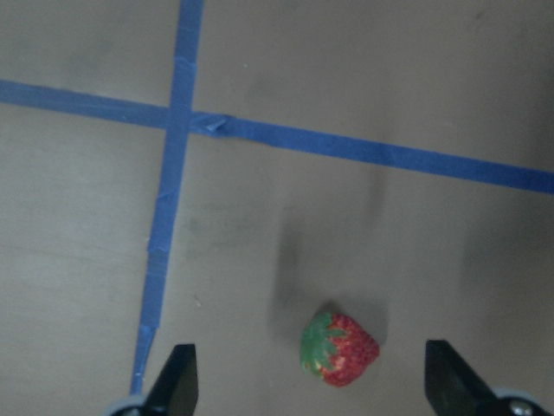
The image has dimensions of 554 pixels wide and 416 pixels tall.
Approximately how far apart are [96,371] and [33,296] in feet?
0.158

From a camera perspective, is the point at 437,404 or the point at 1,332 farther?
the point at 1,332

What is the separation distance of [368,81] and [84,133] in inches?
5.10

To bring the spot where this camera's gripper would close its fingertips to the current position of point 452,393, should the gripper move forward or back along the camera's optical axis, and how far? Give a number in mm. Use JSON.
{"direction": "back", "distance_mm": 37}

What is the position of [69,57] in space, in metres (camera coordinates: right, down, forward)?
(-0.091, -0.066, 0.176)

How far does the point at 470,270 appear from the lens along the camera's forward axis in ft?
0.635

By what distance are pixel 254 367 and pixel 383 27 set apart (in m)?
0.170

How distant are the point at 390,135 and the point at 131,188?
12.1 centimetres

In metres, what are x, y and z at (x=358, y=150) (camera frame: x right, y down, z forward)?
(0.037, -0.027, 0.183)

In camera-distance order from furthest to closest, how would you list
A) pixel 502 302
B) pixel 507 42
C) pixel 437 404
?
pixel 502 302, pixel 507 42, pixel 437 404

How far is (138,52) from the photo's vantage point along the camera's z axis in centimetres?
17.6

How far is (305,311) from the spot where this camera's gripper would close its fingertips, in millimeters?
38

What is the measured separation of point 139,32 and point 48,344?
6.13 inches

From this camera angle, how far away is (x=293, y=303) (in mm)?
196

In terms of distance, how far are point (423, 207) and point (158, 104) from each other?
0.427 ft

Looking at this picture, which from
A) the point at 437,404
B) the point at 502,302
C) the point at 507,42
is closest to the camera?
the point at 437,404

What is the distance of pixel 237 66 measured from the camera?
0.580 ft

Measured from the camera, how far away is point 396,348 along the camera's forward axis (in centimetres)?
20.1

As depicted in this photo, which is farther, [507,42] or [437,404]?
[507,42]

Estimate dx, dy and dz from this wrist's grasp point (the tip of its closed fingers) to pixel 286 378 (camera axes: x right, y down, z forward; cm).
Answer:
(-0.8, 2.8, 4.3)

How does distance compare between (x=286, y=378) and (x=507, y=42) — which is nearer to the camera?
(x=507, y=42)

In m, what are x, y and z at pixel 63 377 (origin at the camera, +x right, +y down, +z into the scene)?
(-0.108, 0.085, 0.202)

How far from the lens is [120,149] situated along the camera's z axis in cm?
18.3

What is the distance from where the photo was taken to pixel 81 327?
0.198 m

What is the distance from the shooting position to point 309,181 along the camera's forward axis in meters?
0.186

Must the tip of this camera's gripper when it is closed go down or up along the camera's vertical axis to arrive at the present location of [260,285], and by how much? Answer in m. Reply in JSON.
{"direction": "up", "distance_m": 0.021}

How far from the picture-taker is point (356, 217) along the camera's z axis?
0.189 m
